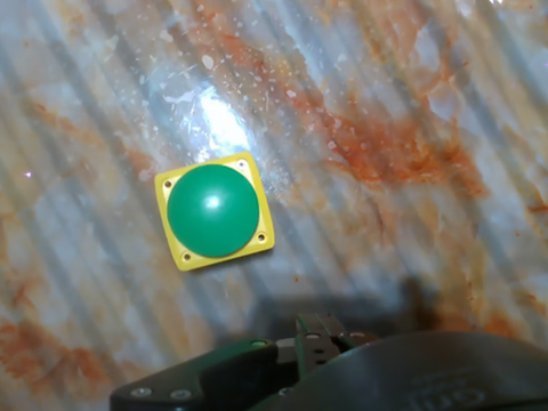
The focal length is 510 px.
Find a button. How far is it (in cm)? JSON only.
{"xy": [214, 211], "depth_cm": 33.0}
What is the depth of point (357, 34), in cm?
42.0
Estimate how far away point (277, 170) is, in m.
0.42
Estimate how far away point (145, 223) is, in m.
0.42
